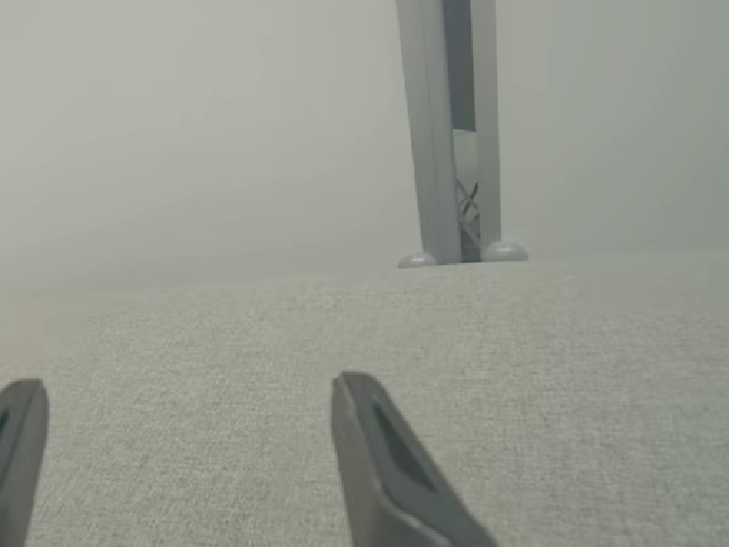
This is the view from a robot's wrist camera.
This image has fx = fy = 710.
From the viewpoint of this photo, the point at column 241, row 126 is 66.2 cm away.
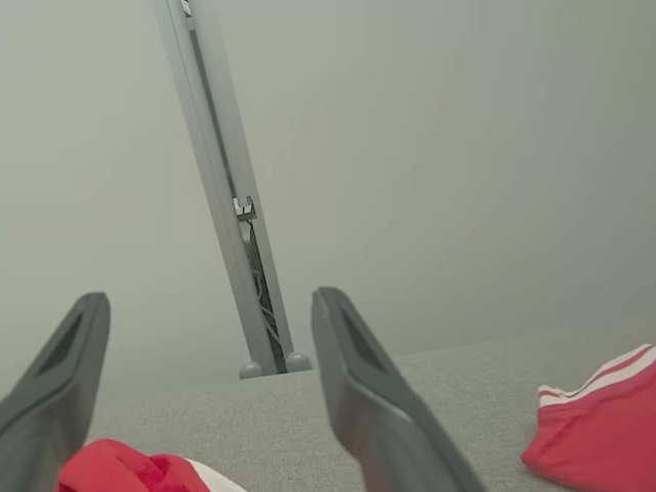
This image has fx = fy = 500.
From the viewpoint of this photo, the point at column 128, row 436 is 42.2 cm away.
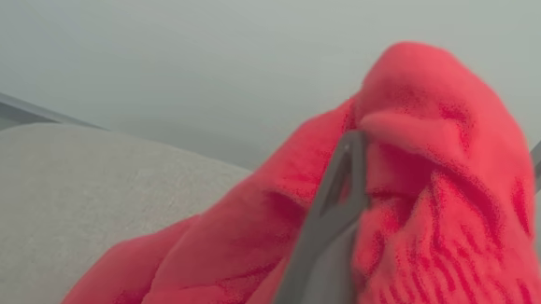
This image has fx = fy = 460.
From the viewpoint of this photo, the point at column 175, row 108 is 76.1 cm away.
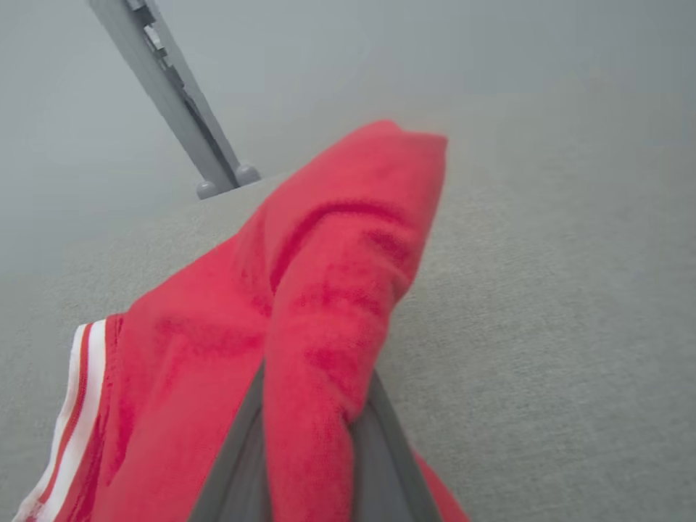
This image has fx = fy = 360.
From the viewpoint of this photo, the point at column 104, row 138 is 52.6 cm away.
